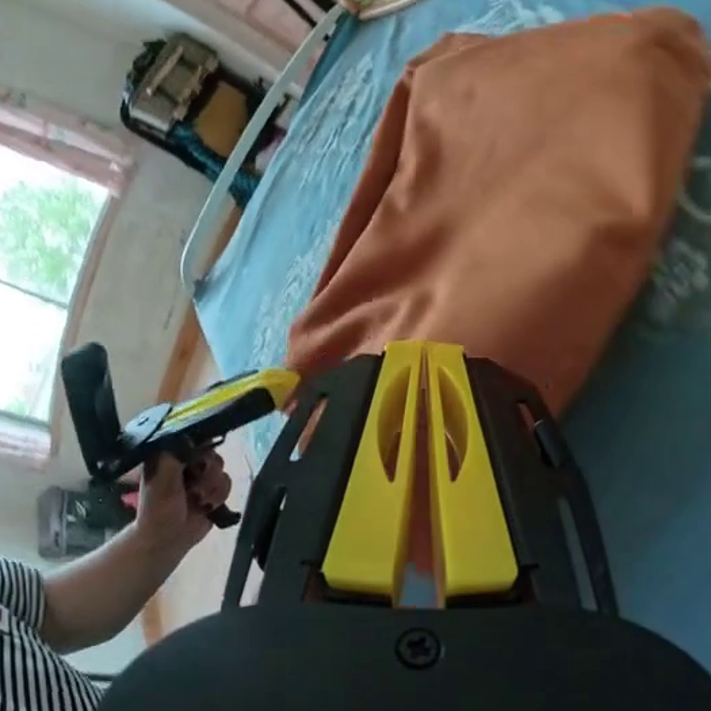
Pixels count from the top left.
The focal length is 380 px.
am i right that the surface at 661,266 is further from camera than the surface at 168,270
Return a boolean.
False
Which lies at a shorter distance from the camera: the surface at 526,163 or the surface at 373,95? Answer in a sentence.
Of the surface at 526,163 and the surface at 373,95, the shallower in depth is the surface at 526,163.
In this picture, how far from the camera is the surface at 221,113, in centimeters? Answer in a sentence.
Seen from the camera, the surface at 221,113 lies at a depth of 160.0 centimetres.
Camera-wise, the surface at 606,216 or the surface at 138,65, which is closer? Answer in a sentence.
Between the surface at 606,216 and the surface at 138,65, the one that comes first in depth is the surface at 606,216.
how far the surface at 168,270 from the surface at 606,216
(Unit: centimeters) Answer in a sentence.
The Euclidean distance from the surface at 168,270 to the surface at 606,216 measures 268.6 centimetres.
